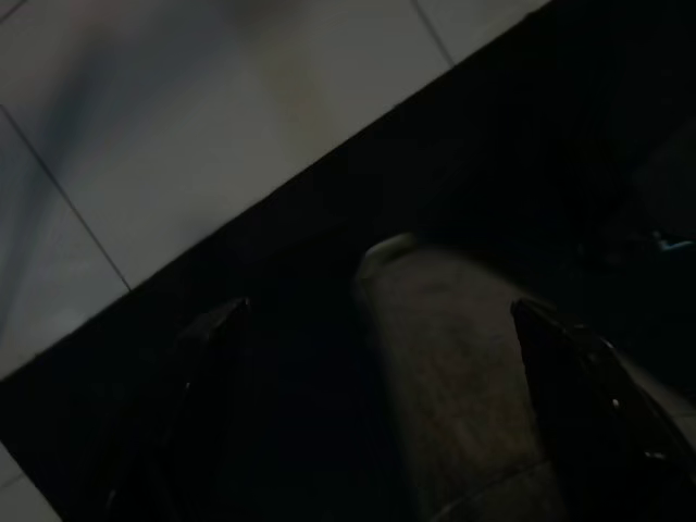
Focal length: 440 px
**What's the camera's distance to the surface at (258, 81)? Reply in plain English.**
The camera is separated from the surface at (258, 81) by 505 mm.

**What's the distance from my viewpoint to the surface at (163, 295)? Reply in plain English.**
As far as I can tell, the surface at (163, 295) is 561 mm from the camera.

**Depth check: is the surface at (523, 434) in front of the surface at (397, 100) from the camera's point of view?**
Yes.

